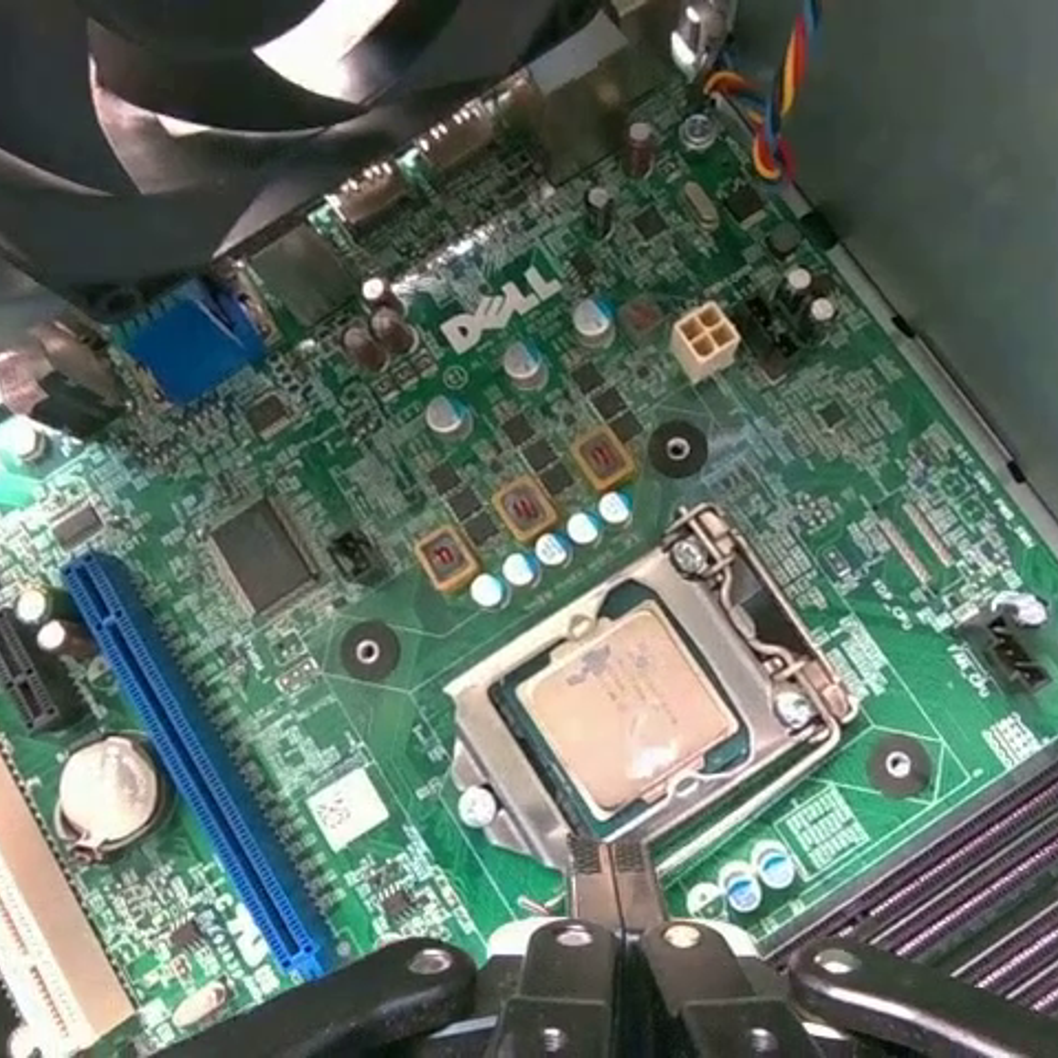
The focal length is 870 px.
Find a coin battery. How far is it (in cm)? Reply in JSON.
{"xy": [104, 785], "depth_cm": 16.9}
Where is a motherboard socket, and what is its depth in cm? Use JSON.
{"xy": [741, 578], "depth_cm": 17.3}
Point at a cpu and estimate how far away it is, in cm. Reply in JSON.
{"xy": [629, 717], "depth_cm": 16.5}
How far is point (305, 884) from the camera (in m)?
0.170
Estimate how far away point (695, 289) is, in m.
0.184
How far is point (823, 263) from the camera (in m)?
0.183
